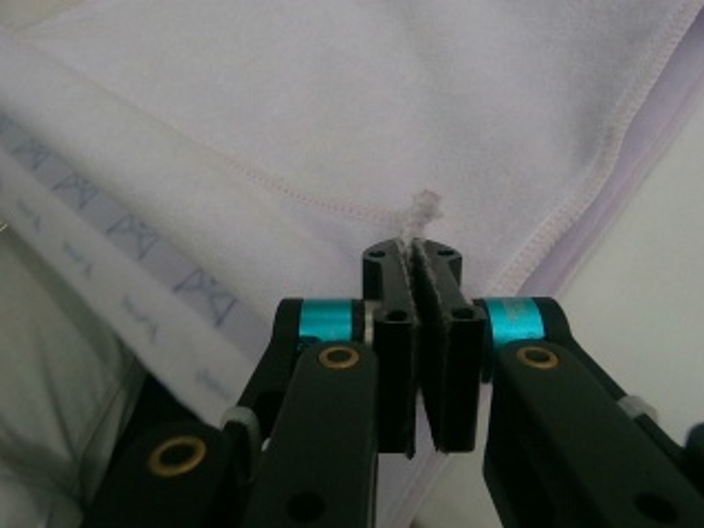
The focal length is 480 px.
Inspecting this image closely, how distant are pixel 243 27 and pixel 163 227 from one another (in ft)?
0.434

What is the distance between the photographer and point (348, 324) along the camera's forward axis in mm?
82

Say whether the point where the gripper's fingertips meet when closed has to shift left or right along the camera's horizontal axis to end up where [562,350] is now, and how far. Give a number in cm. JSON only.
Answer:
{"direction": "right", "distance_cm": 2.0}

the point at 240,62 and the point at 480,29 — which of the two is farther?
the point at 240,62

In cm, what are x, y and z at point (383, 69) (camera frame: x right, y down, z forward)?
(1.4, -8.6, 21.1)

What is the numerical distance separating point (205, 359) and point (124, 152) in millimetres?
95

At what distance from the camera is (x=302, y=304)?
0.087m

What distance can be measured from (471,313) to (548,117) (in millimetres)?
126

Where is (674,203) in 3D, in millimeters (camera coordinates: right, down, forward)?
(103, -19, 151)

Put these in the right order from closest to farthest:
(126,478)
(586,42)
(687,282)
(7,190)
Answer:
(126,478)
(687,282)
(586,42)
(7,190)

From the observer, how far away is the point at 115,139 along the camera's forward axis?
0.645 ft

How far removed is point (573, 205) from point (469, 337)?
8.8cm

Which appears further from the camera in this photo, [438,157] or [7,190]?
[7,190]

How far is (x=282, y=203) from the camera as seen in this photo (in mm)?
177

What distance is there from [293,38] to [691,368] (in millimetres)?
213

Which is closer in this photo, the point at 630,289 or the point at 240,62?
the point at 630,289

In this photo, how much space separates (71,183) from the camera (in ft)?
0.668

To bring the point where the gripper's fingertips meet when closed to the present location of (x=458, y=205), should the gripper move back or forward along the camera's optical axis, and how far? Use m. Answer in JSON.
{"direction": "forward", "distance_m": 0.051}

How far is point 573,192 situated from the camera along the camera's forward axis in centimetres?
14.7

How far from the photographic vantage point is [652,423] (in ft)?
0.197

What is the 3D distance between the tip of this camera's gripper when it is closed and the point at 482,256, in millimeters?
40

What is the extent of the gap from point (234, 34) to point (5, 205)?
138mm

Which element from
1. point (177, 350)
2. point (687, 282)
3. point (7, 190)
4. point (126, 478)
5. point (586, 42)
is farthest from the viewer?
point (7, 190)

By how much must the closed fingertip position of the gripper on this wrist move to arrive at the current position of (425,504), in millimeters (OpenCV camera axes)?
(8, 53, 5)

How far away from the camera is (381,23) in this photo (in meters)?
0.226

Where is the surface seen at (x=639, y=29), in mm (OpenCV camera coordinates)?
(112, -91, 183)

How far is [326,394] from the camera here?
6.2cm
